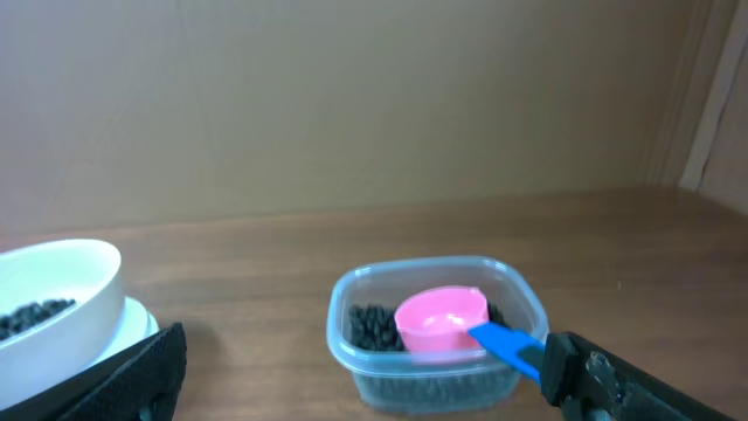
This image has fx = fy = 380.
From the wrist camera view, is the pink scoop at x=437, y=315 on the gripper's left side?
No

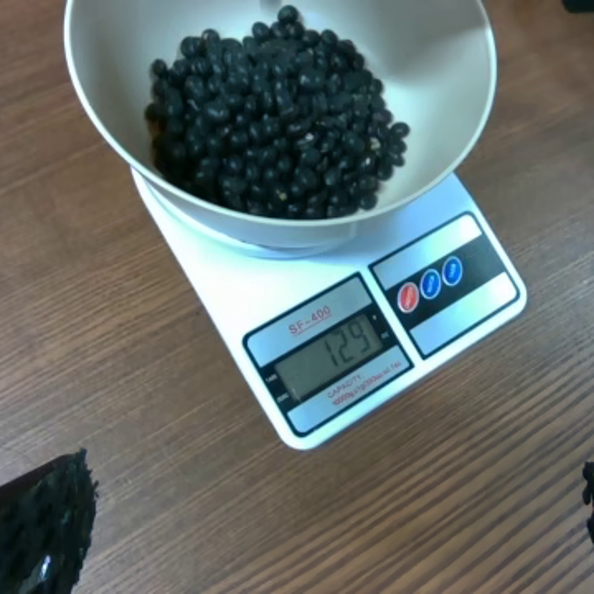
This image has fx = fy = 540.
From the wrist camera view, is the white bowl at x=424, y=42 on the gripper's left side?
No

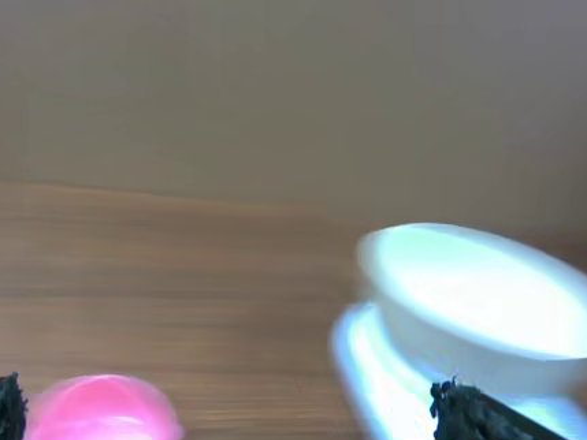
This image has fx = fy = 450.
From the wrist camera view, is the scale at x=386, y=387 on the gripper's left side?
No

